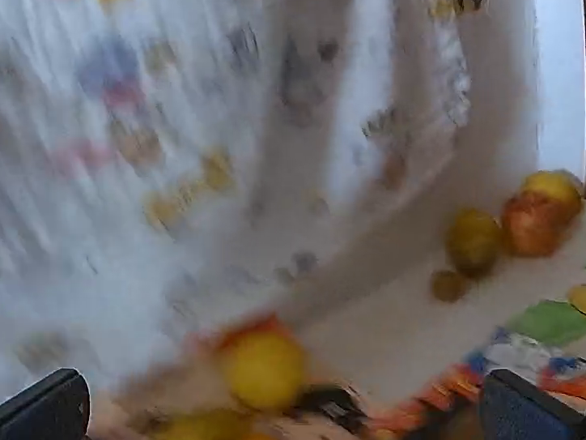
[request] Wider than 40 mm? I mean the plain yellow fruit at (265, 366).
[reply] yep
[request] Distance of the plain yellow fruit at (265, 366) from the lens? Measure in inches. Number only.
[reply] 16.5
